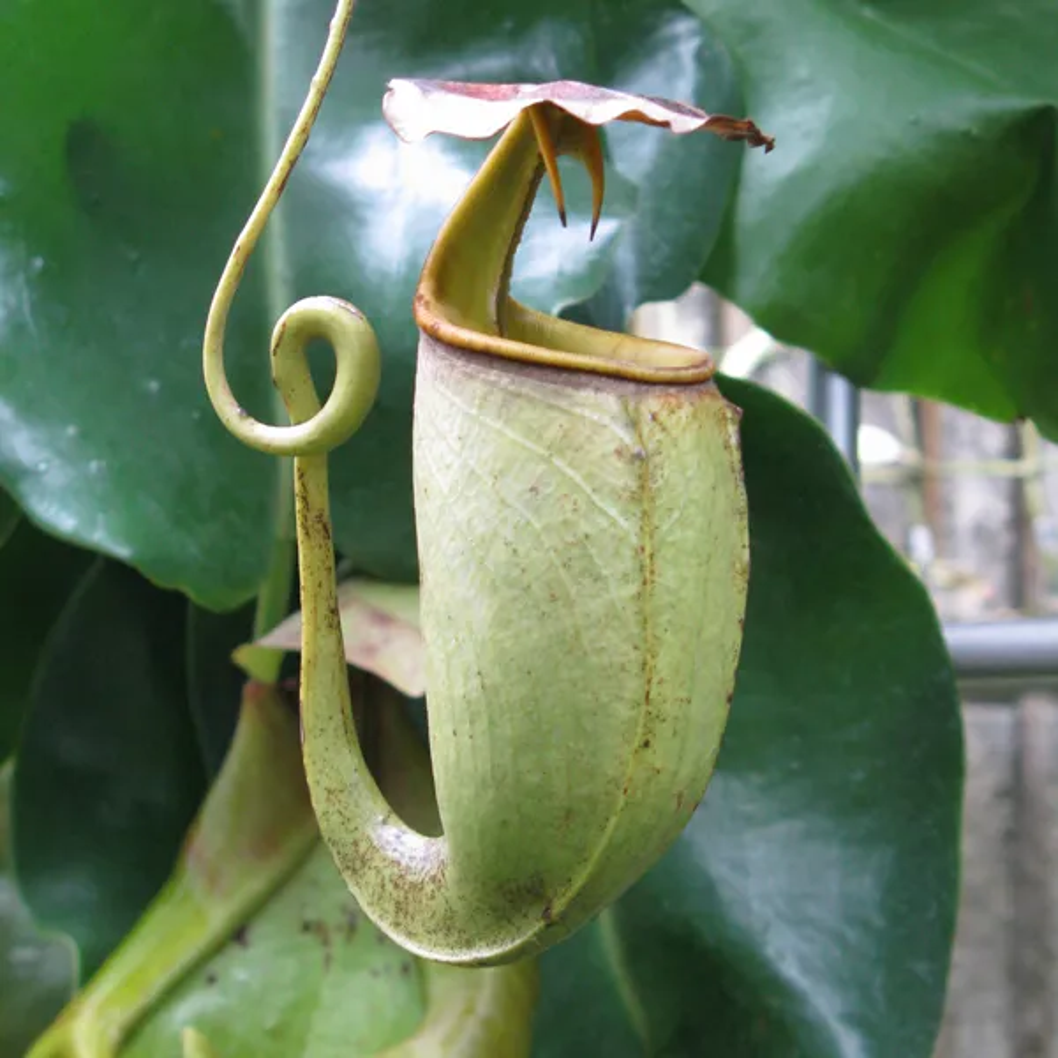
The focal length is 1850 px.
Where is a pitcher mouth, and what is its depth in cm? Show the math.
Position in the image: (491, 254)
Endpoints: (480, 170), (586, 371)
Apparent span = √((586 - 480)² + (371 - 170)²) = 227 px
Physical span ≈ 2.7 cm
Distance from the camera = focal length · physical span / apparent span = 1850 · 2.7 / 227 = 22.0 cm
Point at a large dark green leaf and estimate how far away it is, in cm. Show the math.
Position in the image: (104, 760)
Endpoints: (83, 968), (129, 570)
Apparent span = √((129 - 83)² + (968 - 570)²) = 401 px
Physical span ≈ 6.7 cm
Distance from the camera = focal length · physical span / apparent span = 1850 · 6.7 / 401 = 30.9 cm
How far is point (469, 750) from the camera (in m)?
0.210
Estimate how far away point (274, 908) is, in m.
0.268
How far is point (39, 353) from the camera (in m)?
0.265
